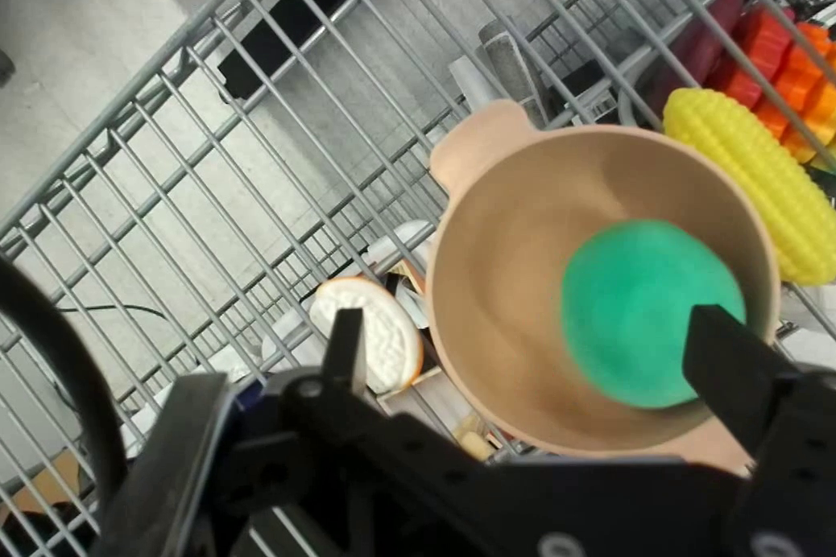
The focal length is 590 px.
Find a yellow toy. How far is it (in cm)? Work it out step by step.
Pixel: (758, 183)
Edge pixels: (684, 88), (835, 277)
Span in the image = √((835 - 684)² + (277 - 88)²) = 242 px
Physical span ≈ 9.0 cm
Depth = focal length × physical span / span in the image = 590 × 9.0 / 242 = 21.9 cm
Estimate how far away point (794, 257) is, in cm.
21.9
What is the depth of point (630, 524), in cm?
8.4
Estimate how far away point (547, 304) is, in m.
0.254
